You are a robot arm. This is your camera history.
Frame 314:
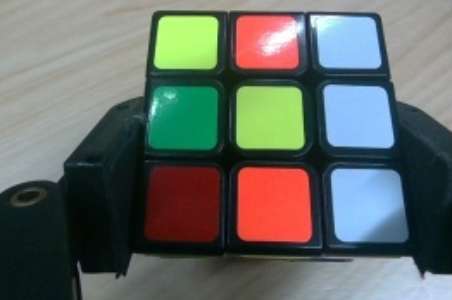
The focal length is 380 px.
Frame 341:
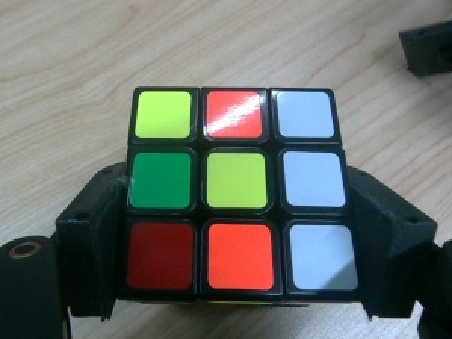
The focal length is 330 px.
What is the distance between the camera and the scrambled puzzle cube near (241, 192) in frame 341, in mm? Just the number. 87
